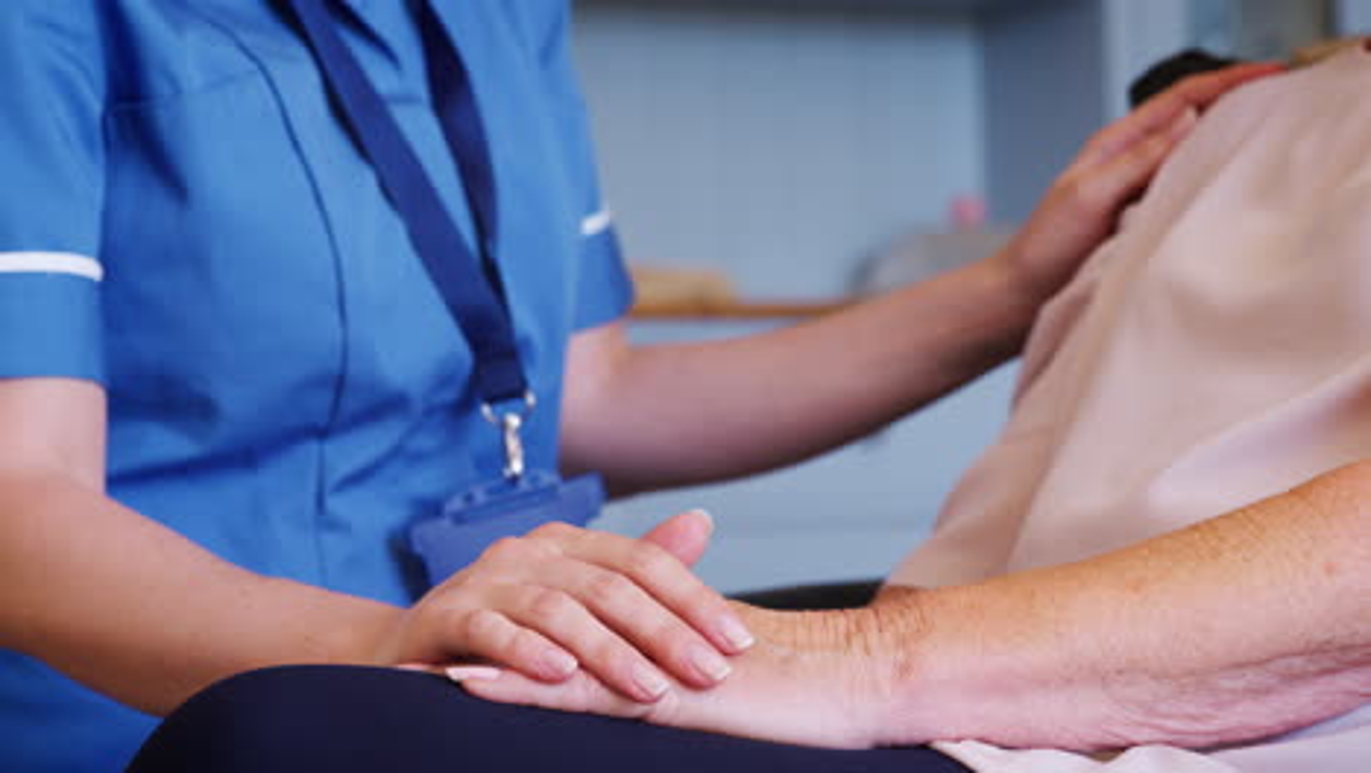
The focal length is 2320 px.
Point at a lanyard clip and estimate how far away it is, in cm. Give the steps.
Location: (511, 434)
Opposite edges: (514, 478), (525, 393)
Size in pixels = sqrt((525 - 514)^2 + (478 - 393)^2) = 86 px
Actual size ≈ 4.2 cm
Distance = focal length * actual size / size in pixels = 2320 * 4.2 / 86 = 113.3 cm
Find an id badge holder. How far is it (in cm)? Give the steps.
Location: (502, 508)
Opposite edges: (417, 554), (596, 475)
Size in pixels = sqrt((596 - 417)^2 + (554 - 475)^2) = 196 px
Actual size ≈ 9.5 cm
Distance = focal length * actual size / size in pixels = 2320 * 9.5 / 196 = 112.4 cm
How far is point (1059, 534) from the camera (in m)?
0.975
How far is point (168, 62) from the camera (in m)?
1.043
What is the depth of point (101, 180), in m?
1.025
